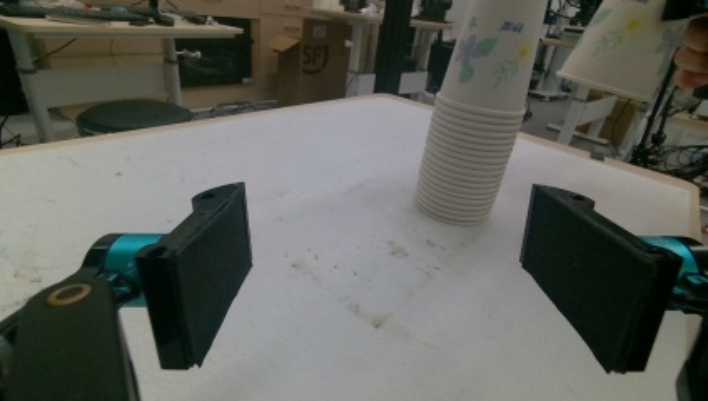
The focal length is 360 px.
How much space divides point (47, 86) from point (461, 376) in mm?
1943

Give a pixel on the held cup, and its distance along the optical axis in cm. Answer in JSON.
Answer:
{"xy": [630, 45], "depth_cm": 25.5}

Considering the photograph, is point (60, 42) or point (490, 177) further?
point (60, 42)

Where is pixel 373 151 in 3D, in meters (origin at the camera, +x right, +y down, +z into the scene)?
(0.024, -0.061, 0.450)

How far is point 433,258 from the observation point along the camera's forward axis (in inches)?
10.58

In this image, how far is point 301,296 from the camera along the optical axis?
22.0 cm

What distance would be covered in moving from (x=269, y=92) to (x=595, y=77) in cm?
284.7

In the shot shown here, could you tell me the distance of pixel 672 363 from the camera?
0.676ft

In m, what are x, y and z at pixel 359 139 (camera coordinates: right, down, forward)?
(0.008, -0.080, 0.482)

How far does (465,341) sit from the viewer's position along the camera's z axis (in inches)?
8.00

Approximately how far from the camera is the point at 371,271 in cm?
24.8

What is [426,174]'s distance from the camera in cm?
31.8

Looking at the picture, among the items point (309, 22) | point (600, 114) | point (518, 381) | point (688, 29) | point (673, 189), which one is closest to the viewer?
point (518, 381)

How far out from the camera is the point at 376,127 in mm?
535

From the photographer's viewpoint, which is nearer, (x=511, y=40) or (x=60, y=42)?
(x=511, y=40)

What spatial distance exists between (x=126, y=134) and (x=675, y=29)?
20.07 inches

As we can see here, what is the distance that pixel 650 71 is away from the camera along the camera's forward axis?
258mm

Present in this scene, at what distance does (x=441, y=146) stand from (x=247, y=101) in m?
2.736
